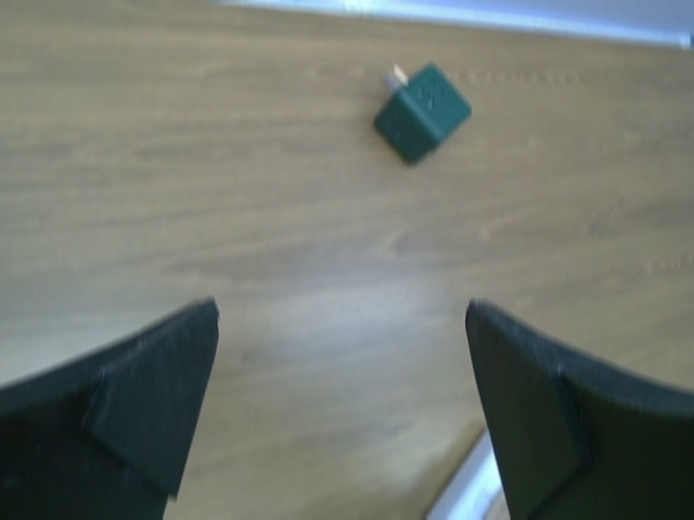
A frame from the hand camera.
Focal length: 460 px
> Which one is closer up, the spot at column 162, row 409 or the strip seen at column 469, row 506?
The spot at column 162, row 409.
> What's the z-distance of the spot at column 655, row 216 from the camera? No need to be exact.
Approximately 54 cm.
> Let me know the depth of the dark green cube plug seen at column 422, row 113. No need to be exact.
Approximately 38 cm.
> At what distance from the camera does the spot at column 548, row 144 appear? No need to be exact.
Approximately 50 cm.
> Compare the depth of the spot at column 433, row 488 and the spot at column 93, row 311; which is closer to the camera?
The spot at column 93, row 311.
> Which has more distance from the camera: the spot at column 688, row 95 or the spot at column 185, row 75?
The spot at column 688, row 95.
